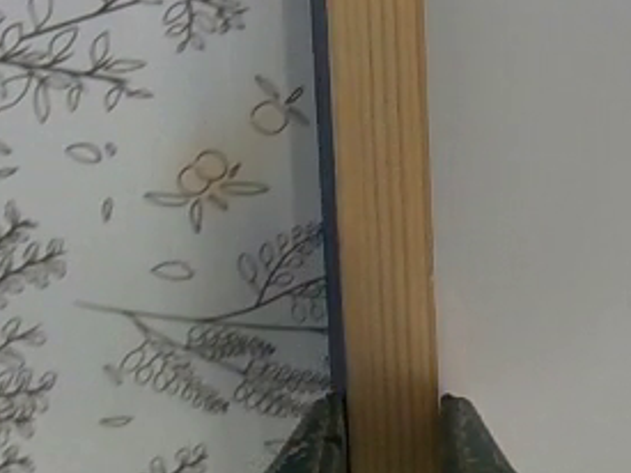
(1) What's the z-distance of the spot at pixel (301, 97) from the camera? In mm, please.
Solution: Estimated at 156 millimetres.
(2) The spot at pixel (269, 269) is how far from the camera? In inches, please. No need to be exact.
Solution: I'd say 6 inches.
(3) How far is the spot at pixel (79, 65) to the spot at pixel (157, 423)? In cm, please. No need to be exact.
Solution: Around 6 centimetres.
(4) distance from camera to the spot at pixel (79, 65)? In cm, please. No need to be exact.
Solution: Roughly 15 centimetres from the viewpoint.
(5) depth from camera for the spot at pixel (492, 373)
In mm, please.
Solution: It's about 163 millimetres away.
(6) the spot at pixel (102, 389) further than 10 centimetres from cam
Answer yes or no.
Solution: Yes
